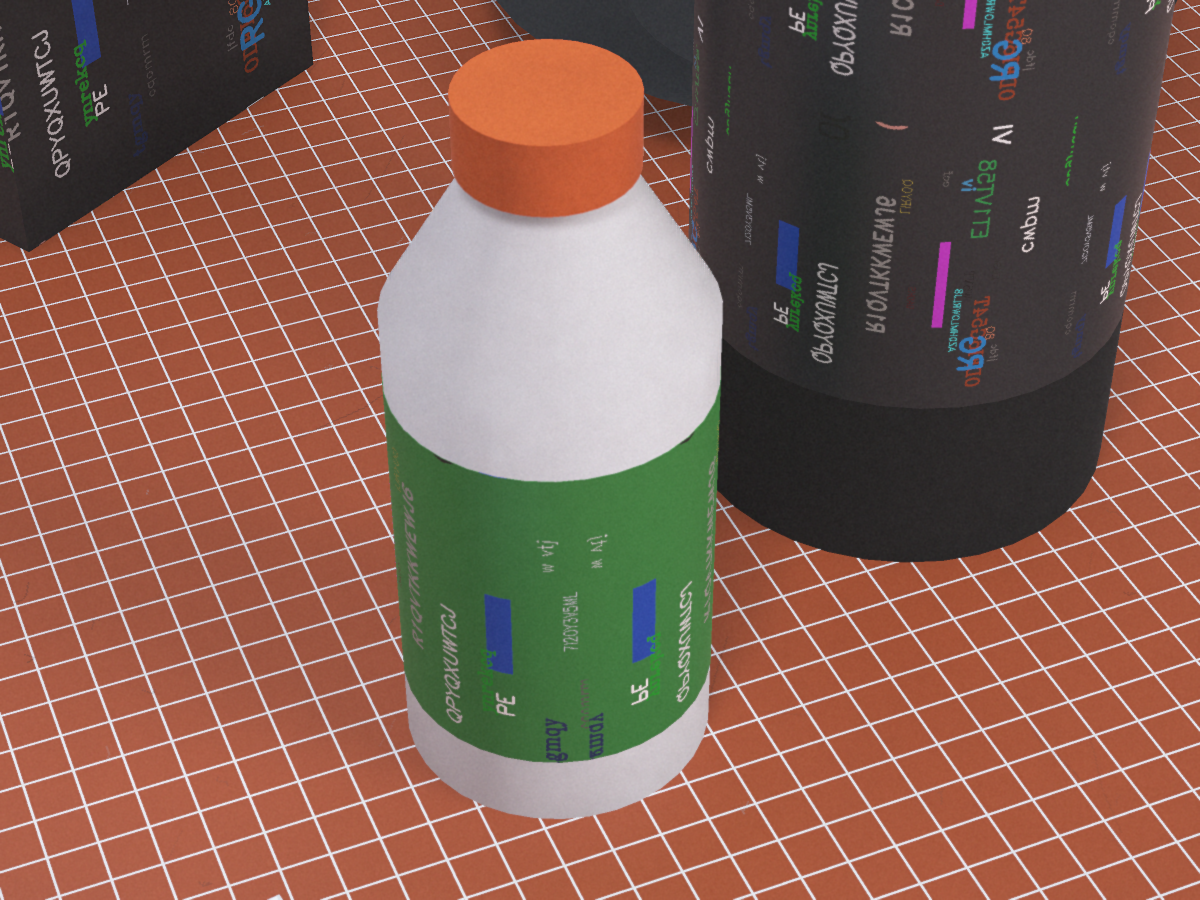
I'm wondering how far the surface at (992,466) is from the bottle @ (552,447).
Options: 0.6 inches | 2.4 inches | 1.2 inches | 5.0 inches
5.0 inches

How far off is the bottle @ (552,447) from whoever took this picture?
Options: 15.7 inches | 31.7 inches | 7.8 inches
15.7 inches

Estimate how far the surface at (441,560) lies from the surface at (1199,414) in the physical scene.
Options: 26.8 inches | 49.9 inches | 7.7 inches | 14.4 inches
7.7 inches

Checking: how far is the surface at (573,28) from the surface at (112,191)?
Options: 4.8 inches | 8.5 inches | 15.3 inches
4.8 inches

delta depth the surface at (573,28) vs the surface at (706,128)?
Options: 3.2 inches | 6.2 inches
6.2 inches

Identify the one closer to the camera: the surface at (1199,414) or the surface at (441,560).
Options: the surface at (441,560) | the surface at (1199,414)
the surface at (441,560)

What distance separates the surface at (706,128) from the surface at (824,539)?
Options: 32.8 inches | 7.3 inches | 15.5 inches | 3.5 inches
3.5 inches

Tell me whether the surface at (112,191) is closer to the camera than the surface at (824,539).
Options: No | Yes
No

